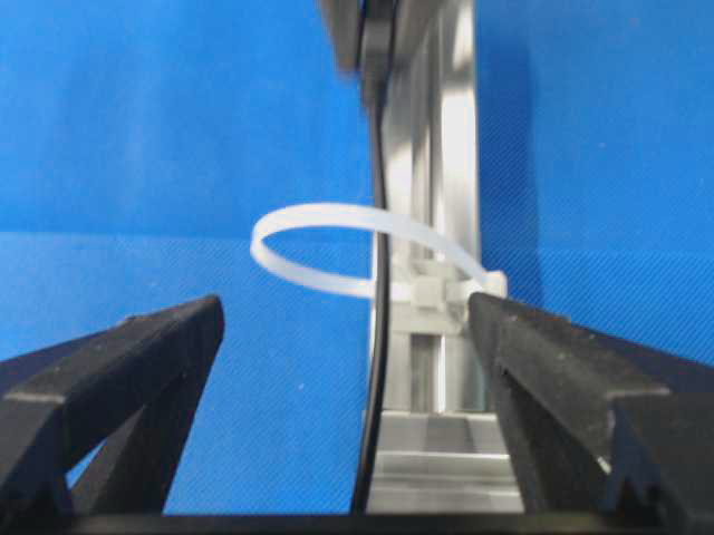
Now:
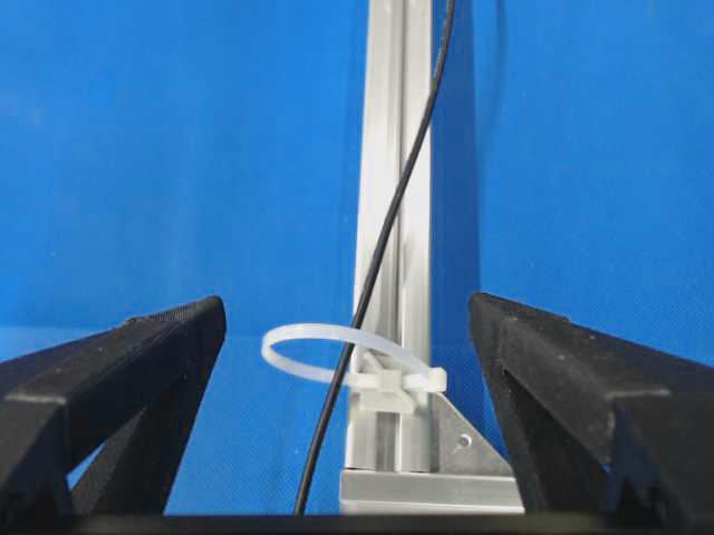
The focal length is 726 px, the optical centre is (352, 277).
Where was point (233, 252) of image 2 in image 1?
[217, 132]
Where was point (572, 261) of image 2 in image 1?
[657, 139]
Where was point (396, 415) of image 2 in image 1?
[435, 337]
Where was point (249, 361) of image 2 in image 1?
[238, 270]
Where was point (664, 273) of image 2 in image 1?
out of view
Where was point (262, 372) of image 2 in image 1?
[256, 284]
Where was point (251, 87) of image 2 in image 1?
out of view
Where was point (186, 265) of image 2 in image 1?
[156, 149]
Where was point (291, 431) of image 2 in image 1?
[295, 360]
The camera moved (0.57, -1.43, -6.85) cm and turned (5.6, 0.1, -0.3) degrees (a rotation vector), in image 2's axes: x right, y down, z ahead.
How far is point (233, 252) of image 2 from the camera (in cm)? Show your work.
Match in image 1: (217, 132)
Lens distortion: small
Without the rotation = (217, 132) rotated by (-5.6, -0.1, 0.3) degrees = (218, 204)
Shift in y = 204 - 252 = -48 px
Pixels from centre = 204 - 277 = -73 px
Depth = (focal length × move down - pixels from centre × move ahead) / shift = (726 × (-1.43) - (-73) × (-6.85)) / (-48) = (-1038.18 - 500.05) / (-48) = -1538.23 / (-48) = 32.0 cm
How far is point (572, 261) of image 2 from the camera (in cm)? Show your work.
Match in image 1: (657, 139)
Lens distortion: small
Without the rotation = (657, 139) rotated by (-5.6, -0.1, 0.3) degrees = (652, 213)
Shift in x = 652 - 572 = 80 px
Pixels from centre = 652 - 352 = 300 px
Depth = (focal length × move right - pixels from centre × move ahead) / shift = (726 × 0.57 - 300 × (-6.85)) / 80 = (413.82 - (-2055)) / 80 = 2468.82 / 80 = 30.9 cm
